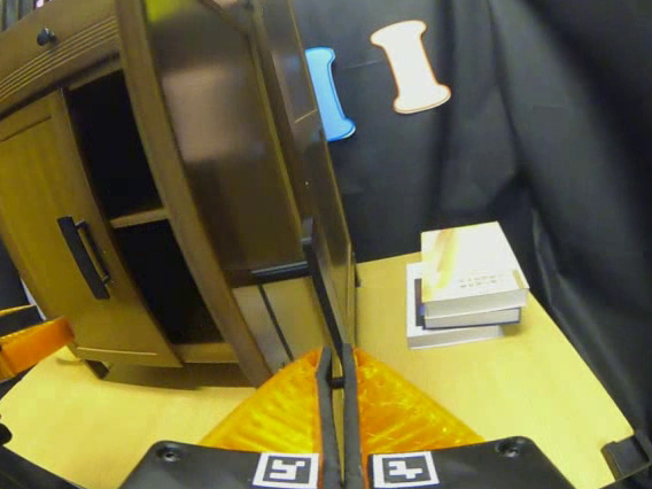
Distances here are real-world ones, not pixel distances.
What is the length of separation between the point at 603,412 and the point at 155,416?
0.691 metres

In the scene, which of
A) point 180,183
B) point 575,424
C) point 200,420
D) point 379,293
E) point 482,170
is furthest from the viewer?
point 482,170

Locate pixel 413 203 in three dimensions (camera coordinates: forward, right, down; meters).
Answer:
(1.132, 0.278, -0.142)

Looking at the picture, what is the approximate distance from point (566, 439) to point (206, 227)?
47.8 centimetres

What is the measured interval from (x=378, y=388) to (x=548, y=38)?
0.971 metres

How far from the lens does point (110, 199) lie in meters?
0.467

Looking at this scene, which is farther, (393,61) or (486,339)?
(393,61)

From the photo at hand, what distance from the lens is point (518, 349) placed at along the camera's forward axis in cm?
51.4

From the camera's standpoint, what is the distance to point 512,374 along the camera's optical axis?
0.471 meters

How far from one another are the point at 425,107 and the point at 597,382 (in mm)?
937

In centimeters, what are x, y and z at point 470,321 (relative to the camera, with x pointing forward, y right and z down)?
(56.8, 23.6, 15.2)

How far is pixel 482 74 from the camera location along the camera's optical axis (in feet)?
3.097

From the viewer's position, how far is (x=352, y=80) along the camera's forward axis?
3.223 feet

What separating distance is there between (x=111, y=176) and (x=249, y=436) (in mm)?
518

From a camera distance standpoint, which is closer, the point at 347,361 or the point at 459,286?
the point at 347,361

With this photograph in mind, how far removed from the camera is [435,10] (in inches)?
35.18

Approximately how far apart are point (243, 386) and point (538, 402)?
1.567 feet

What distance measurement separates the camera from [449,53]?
94.6 centimetres

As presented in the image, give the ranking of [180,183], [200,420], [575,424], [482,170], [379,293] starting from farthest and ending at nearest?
[482,170], [379,293], [200,420], [575,424], [180,183]

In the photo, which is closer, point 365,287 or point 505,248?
point 505,248

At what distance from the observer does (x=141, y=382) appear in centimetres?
64.3

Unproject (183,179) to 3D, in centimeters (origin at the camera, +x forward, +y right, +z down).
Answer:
(12.0, -5.0, -2.4)

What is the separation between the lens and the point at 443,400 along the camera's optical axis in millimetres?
478
